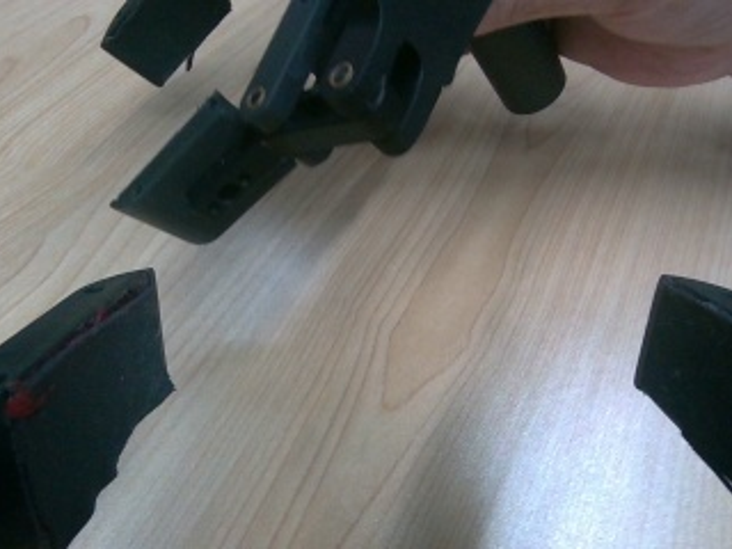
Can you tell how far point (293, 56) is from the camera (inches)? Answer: 4 in
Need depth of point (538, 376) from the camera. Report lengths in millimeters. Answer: 154 mm
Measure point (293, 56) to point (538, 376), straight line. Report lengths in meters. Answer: 0.12 m
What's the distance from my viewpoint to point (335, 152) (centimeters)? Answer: 20 cm
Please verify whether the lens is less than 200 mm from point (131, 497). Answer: yes
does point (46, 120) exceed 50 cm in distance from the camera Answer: no
